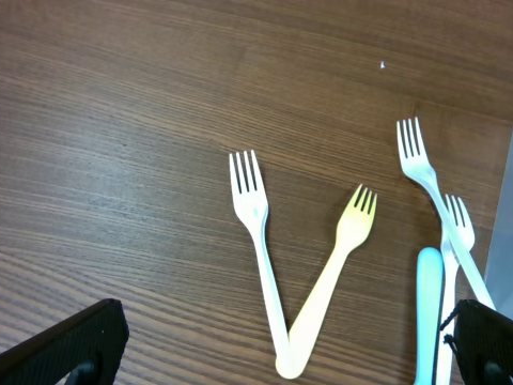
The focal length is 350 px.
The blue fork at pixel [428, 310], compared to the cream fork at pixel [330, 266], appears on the right side in the image.
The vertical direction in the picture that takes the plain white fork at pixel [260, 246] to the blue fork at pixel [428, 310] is down.
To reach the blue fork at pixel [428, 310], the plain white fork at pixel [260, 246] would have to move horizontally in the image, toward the right.
